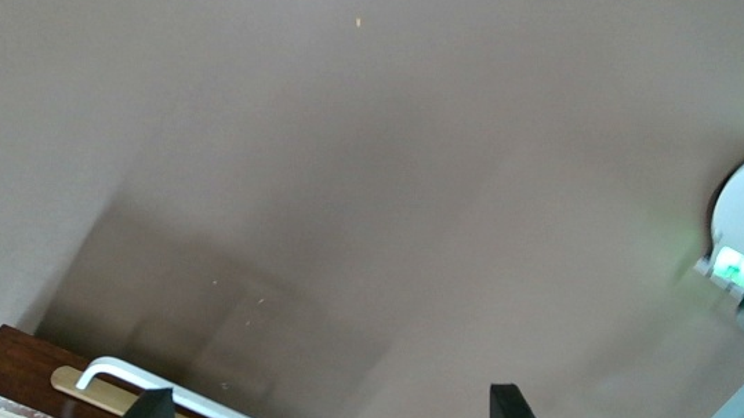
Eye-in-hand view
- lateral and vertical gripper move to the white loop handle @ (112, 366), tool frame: left: 19.9 cm and down: 10.7 cm
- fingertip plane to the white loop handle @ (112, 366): 26.5 cm
